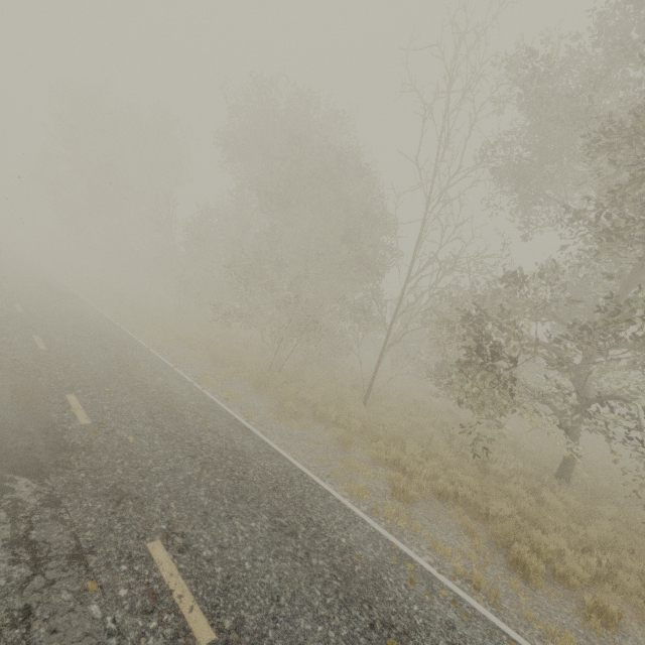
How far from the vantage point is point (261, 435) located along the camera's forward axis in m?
8.47

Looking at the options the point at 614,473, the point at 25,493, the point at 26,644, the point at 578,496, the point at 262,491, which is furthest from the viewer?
the point at 614,473

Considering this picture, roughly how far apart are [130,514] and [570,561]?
874 centimetres

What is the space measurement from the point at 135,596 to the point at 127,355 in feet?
31.3

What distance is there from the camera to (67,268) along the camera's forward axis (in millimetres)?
31156

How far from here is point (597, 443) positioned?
19641 mm

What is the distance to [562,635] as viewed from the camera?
16.3 ft

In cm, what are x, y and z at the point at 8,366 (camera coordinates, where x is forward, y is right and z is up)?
(802, -781, -109)

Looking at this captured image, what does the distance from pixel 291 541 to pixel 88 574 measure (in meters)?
2.63

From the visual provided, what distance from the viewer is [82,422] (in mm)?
6508

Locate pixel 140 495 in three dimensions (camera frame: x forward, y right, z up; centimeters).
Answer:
(503, -284, -269)

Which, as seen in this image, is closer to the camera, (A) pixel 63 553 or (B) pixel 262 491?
(A) pixel 63 553

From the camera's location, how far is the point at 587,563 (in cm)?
682

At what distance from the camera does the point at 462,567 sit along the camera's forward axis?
5910 mm

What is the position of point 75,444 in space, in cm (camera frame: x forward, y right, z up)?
(577, -443, -219)

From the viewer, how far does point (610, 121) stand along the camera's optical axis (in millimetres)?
6863

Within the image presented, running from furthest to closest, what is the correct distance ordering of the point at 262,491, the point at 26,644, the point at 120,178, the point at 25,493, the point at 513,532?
the point at 120,178
the point at 513,532
the point at 262,491
the point at 25,493
the point at 26,644

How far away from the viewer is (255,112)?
72.0 ft

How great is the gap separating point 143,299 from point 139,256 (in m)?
11.9

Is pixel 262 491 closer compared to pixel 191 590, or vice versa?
pixel 191 590

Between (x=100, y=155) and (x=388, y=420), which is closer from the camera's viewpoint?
(x=388, y=420)
